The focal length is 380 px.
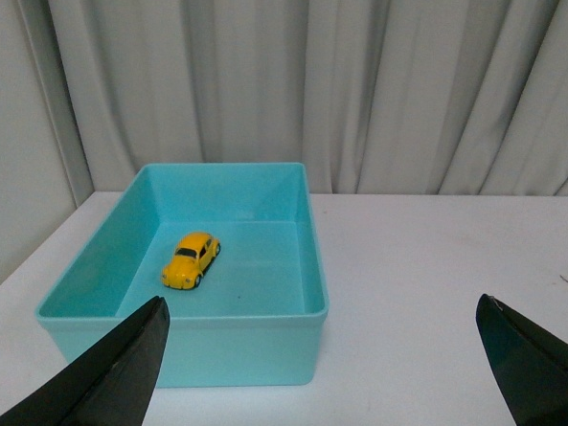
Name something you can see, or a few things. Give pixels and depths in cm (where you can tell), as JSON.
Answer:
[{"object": "turquoise bin", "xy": [245, 347]}, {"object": "yellow beetle toy", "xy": [192, 259], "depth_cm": 46.1}]

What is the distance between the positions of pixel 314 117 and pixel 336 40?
0.350 feet

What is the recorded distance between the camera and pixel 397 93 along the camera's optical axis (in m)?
0.552

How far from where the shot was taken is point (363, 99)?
0.564m

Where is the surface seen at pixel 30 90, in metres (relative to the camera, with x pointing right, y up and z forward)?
(-0.357, 0.172, 0.533)

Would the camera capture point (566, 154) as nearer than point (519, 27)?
No

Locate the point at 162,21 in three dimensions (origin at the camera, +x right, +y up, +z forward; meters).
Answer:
(-0.159, 0.250, 0.499)

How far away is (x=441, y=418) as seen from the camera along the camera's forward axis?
332 mm

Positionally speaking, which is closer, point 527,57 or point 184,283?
point 184,283

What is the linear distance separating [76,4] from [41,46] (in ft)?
0.273

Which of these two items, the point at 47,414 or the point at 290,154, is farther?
the point at 290,154

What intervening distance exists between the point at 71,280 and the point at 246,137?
325mm

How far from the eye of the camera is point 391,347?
40.0cm

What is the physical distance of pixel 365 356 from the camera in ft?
1.279

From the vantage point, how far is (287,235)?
1.966 feet

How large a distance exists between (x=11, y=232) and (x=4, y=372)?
0.691ft

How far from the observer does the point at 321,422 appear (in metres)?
0.327

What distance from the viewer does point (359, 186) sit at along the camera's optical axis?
62.7 centimetres
